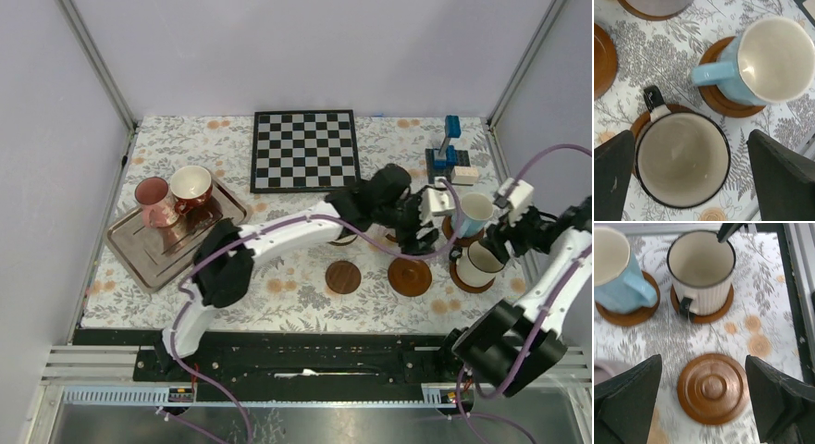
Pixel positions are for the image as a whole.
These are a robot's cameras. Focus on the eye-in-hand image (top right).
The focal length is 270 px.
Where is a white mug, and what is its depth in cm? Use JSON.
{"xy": [681, 159], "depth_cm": 32.5}
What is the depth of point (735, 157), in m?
0.36
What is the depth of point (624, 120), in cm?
33.6
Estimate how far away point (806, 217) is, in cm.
7.4
